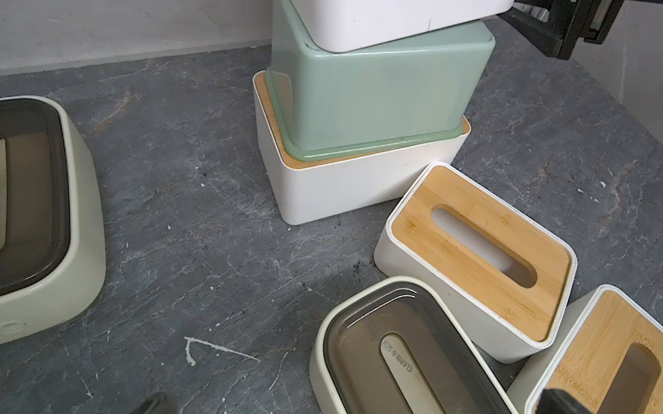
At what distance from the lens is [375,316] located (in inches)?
11.59

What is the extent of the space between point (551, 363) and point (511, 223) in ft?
0.436

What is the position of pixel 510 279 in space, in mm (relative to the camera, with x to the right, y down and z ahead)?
(175, 66, 348)

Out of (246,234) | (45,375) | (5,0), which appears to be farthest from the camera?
(5,0)

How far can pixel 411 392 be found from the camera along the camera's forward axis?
27.0 cm

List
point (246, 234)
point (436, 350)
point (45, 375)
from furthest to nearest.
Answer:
point (246, 234) > point (45, 375) > point (436, 350)

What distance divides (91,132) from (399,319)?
0.395m

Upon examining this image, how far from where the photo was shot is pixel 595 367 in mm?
301

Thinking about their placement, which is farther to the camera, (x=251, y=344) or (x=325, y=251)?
(x=325, y=251)

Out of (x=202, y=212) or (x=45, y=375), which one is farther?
(x=202, y=212)

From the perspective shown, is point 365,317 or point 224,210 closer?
point 365,317

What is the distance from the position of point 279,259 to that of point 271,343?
0.262 ft

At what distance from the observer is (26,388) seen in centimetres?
30.5

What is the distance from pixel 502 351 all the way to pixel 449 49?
25.9cm

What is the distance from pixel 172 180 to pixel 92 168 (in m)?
0.072

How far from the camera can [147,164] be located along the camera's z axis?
42.9 cm

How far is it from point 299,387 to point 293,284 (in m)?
0.090

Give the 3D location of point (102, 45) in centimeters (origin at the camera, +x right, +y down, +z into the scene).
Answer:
(-30.5, -20.2, 52.3)

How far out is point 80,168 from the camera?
0.352 metres

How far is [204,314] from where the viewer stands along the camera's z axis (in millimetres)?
349

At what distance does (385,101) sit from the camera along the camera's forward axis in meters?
0.320

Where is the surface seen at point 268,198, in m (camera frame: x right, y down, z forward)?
(-0.069, -0.009, 0.426)

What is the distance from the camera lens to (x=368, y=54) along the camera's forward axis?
0.277 meters
